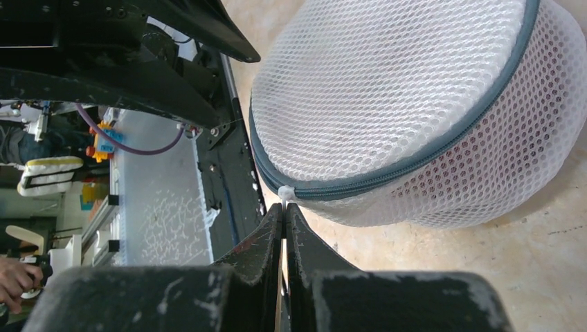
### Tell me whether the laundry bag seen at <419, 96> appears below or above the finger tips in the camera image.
Above

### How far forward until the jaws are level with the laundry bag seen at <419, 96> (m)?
Roughly 0.024 m

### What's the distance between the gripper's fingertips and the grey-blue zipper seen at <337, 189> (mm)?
Roughly 31 mm

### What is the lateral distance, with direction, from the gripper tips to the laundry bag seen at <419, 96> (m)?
0.057 m to the right

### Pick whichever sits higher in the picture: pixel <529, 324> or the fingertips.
The fingertips

